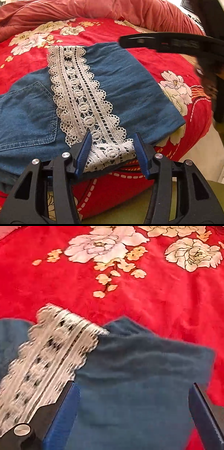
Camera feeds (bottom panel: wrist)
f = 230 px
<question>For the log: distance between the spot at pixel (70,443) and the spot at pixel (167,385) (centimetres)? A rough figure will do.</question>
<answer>9 cm</answer>
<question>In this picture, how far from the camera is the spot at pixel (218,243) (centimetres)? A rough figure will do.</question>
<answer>37 cm</answer>
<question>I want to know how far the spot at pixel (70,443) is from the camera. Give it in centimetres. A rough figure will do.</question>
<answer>16 cm</answer>
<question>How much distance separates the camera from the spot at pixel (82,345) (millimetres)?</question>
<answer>205 mm</answer>
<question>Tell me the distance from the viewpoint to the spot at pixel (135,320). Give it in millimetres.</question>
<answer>256 mm</answer>
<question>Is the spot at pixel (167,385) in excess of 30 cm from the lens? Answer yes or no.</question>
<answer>no</answer>
